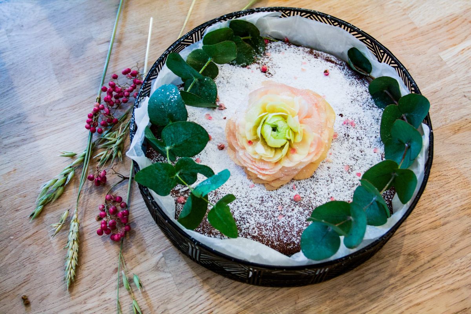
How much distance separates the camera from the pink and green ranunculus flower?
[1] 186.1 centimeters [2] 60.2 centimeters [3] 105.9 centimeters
2
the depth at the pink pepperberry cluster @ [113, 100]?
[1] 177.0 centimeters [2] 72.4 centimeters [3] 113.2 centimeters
2
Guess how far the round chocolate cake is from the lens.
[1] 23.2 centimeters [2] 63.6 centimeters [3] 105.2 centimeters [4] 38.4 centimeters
2
